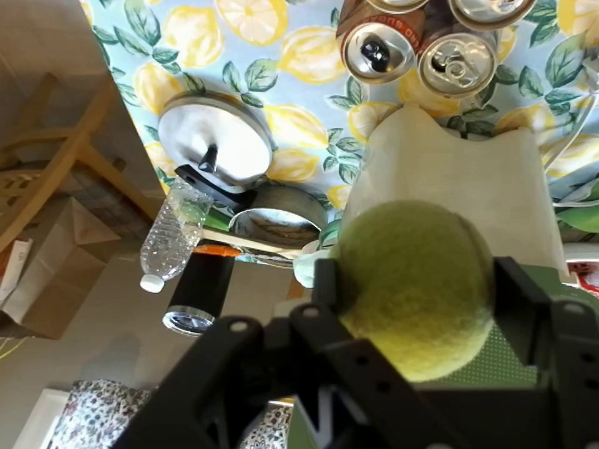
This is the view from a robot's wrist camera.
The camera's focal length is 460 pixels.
the point at (528, 186) camera distance: 45.2 cm
the point at (380, 22)-the point at (340, 296) closer to camera: the point at (340, 296)
the point at (530, 165) z-depth: 47.7 cm
